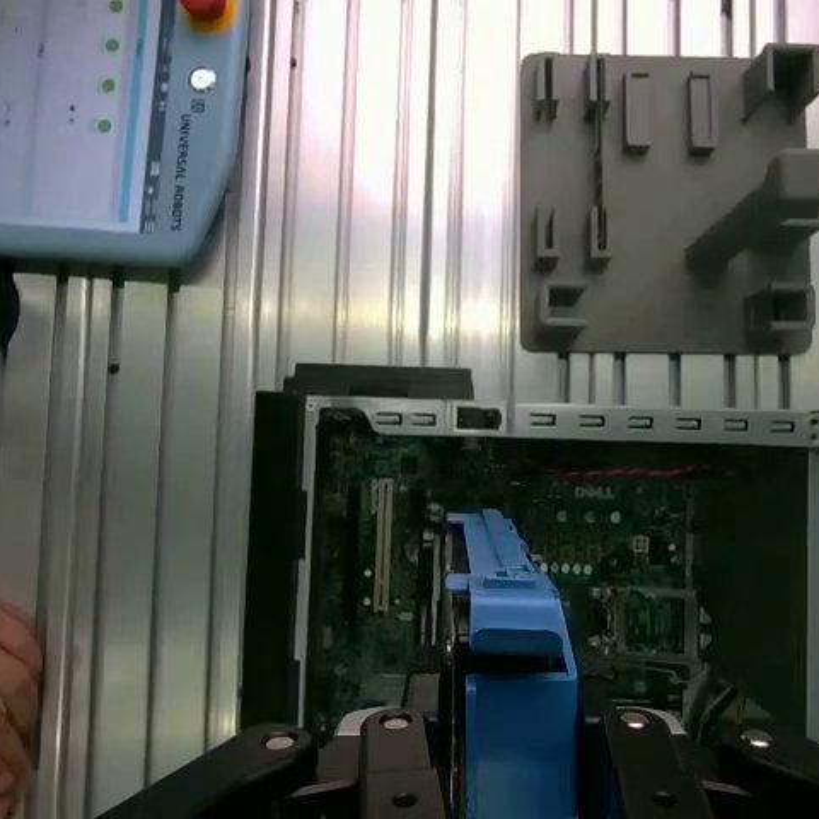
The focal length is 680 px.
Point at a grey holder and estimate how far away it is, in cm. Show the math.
Position in the image: (676, 197)
Edges: (678, 58), (678, 352)
Span in pixels = 352 - 58 = 294 px
True span ≈ 21.5 cm
Depth = focal length · true span / span in pixels = 680 · 21.5 / 294 = 49.7 cm
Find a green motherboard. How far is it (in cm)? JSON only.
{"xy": [604, 521], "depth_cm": 45.7}
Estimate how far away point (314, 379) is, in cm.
32.6
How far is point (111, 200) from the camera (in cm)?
45.1
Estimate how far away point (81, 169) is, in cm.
45.4
